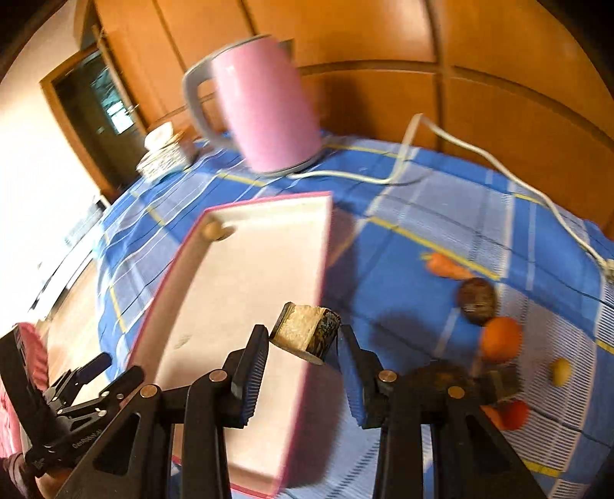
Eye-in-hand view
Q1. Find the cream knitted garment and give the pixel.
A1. The camera can't see the cream knitted garment from here.

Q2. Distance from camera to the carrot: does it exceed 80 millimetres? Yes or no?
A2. Yes

